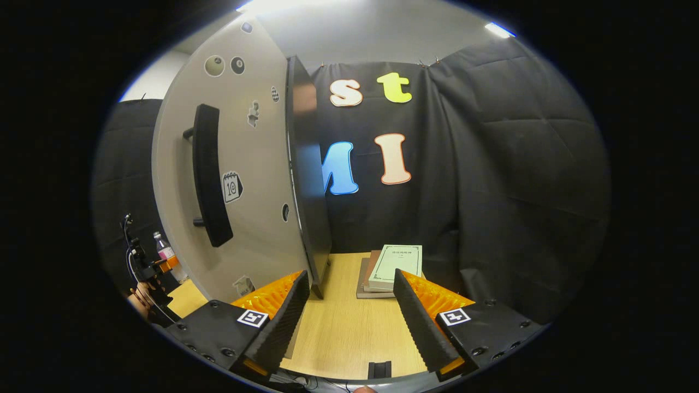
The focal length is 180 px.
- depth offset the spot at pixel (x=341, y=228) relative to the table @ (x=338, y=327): 18.9 inches
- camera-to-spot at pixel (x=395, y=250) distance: 24.3 inches
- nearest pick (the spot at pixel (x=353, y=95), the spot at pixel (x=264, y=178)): the spot at pixel (x=264, y=178)
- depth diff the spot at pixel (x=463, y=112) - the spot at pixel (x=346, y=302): 4.7 inches
